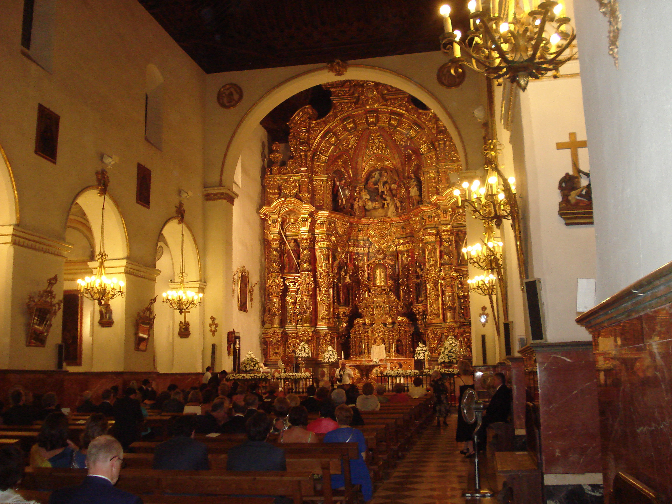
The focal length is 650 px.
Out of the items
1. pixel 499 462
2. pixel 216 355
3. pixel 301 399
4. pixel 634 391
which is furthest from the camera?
pixel 216 355

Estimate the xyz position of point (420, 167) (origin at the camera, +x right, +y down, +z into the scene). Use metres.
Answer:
(3.17, -3.16, 24.42)

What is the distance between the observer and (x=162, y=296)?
16.8 metres

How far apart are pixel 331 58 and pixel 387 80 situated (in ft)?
5.34

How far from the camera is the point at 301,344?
72.8 feet

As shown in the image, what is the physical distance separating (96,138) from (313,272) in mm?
12113

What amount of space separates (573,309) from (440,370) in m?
12.4

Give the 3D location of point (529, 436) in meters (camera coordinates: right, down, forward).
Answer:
(2.00, 1.91, 6.75)

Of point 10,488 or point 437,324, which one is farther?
point 437,324

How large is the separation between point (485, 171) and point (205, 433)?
7.44m

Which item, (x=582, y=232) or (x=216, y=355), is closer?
(x=582, y=232)

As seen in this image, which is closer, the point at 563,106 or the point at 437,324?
the point at 563,106

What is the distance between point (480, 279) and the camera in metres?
14.5

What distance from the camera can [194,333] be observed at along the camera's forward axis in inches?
637

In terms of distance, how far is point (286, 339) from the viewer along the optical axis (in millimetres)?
23125

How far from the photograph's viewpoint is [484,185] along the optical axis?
15.6 m

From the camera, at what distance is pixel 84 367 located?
51.8ft

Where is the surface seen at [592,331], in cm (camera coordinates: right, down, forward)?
(133, 41, 338)

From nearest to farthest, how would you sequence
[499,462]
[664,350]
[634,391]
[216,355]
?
[664,350]
[634,391]
[499,462]
[216,355]

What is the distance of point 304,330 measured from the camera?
895 inches

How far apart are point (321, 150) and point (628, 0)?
2168 cm

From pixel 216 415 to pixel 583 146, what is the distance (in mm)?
4499

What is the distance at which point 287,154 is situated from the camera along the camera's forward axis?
80.9 ft
